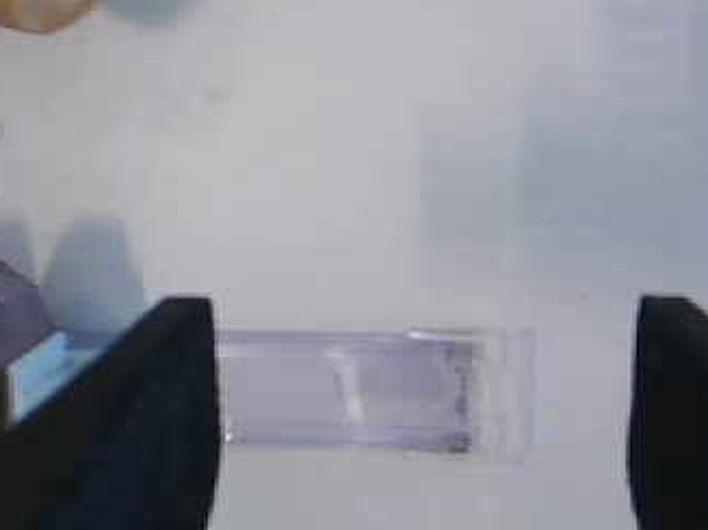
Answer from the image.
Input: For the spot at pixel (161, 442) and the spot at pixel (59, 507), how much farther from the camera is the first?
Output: 2.3 centimetres
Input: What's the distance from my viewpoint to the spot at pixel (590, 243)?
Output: 31.3 centimetres
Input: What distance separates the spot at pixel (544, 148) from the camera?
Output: 31.0 centimetres
